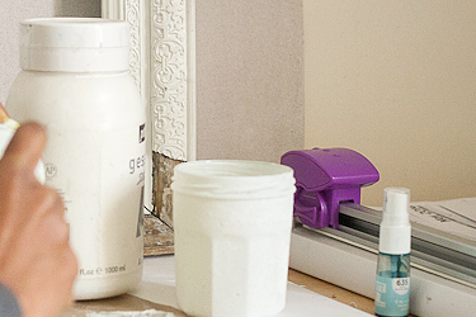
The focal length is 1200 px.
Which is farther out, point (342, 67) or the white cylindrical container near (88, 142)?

Point (342, 67).

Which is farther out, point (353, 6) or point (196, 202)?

Point (353, 6).

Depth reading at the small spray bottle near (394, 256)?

Approximately 81.3 cm.

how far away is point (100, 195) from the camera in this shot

Approximately 83.1 cm.

